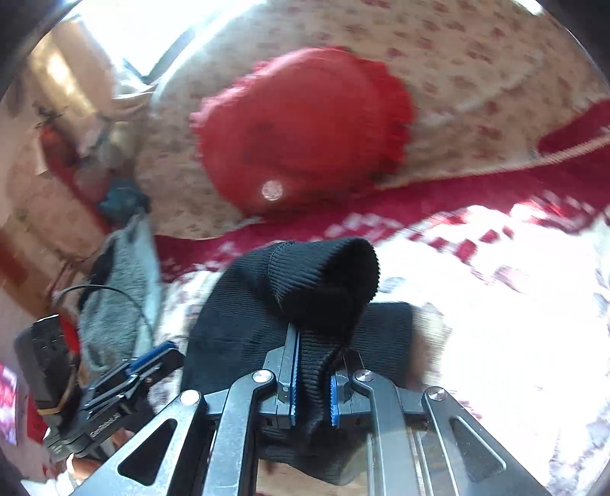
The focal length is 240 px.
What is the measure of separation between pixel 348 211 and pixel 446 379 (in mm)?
248

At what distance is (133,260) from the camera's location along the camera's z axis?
522mm

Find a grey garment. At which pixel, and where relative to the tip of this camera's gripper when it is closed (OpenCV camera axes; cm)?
(114, 298), offset (-48.0, 3.4, 31.0)

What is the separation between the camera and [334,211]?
1.111 feet

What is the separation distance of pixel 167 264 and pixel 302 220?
0.424 m

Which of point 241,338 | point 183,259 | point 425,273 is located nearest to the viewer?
point 241,338

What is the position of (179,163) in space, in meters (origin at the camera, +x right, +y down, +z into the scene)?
(-0.410, -0.342, 0.621)

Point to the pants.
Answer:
(324, 282)

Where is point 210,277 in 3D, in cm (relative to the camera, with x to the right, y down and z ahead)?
(-17.5, 1.3, 40.3)

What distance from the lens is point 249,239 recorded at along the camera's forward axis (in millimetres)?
422

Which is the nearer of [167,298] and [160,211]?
[167,298]

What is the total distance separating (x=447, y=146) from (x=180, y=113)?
694 mm

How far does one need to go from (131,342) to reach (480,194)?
2.245 ft

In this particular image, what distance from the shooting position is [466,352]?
14.0 cm

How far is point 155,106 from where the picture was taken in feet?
1.678

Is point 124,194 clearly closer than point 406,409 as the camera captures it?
No

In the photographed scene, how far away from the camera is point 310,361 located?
91 mm

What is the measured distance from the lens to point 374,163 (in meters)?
0.343

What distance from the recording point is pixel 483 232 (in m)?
0.184
